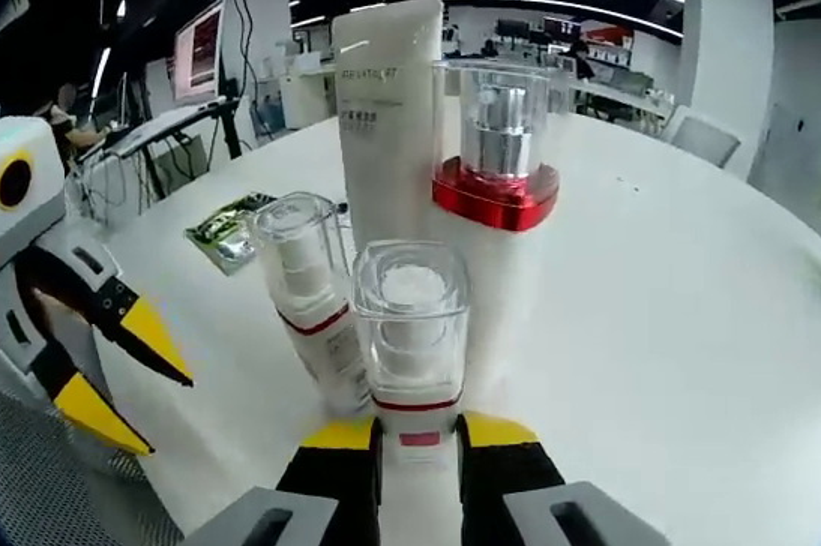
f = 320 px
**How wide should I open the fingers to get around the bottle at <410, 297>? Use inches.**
It's about 1.1 inches across.

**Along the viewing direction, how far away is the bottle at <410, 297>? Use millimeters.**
Somewhere near 77 millimeters.

